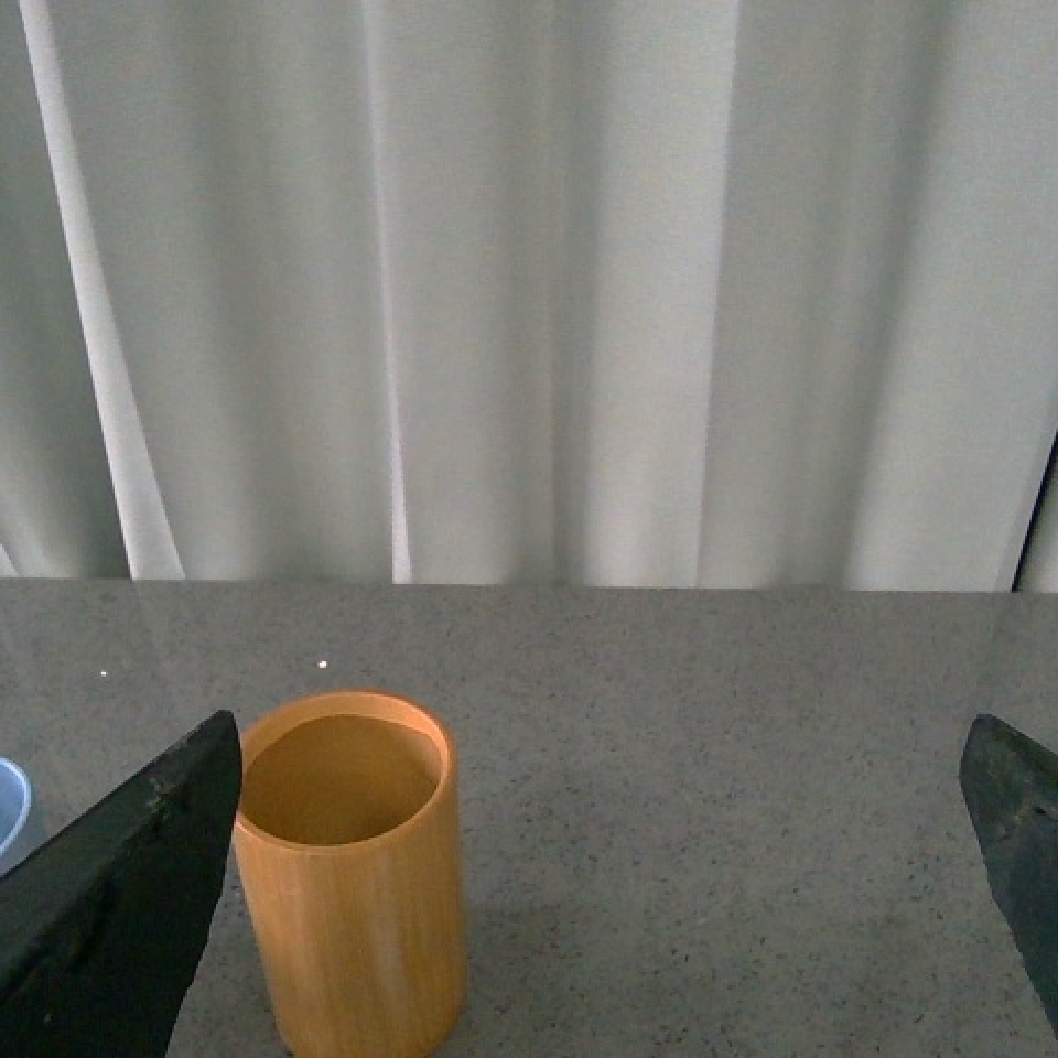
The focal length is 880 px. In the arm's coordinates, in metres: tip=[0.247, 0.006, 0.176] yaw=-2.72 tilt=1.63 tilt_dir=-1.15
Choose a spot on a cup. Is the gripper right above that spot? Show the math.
Cup: pixel (347, 810)
Where the gripper would land: below the picture
Error right in the picture ≈ -0.081 m
Error up in the picture ≈ 0.190 m
Picture right, in the arm's axes = (cos(yaw), sin(yaw)) = (cos(-2.72), sin(-2.72)) = (-0.912, -0.409)
Picture up, in the arm's axes = (-sin(yaw), cos(yaw)) = (0.409, -0.912)
Move = error right × picture right + error up × picture up = -0.081 × (-0.912, -0.409) + 0.190 × (0.409, -0.912) = (0.152, -0.140) m
Goal = tip + move = (0.247, 0.006) + (0.152, -0.140) = (0.399, -0.134) m
Length of the move = √(0.152² + (-0.140)²) = 0.207 m
Lined up (within 0.02 m)? 0.207 ≥ 0.02, so no
